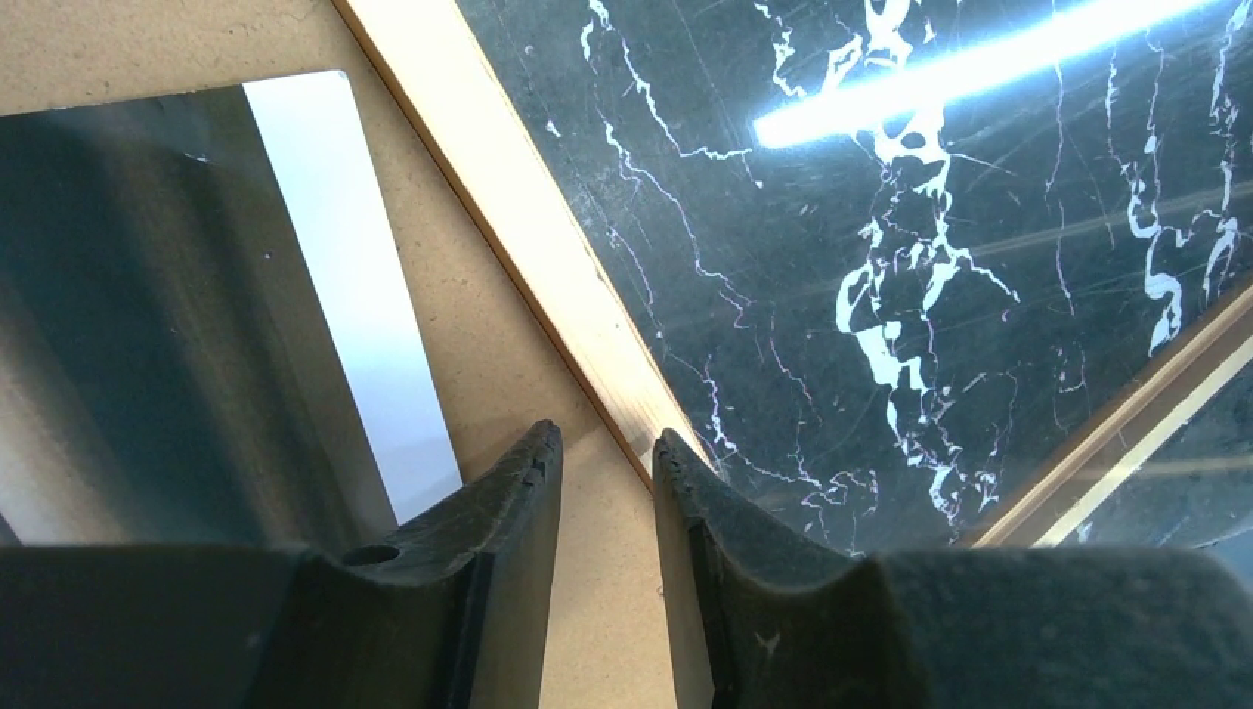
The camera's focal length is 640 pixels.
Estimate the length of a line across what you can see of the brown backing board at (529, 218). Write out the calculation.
Physical size ~ 1.9 cm
Edge pixels: (491, 243), (563, 196)
Size in pixels = sqrt((563 - 491)**2 + (243 - 196)**2) = 86 px
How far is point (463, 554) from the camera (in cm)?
7.5
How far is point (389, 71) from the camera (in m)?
0.118
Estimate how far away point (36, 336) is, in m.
0.109
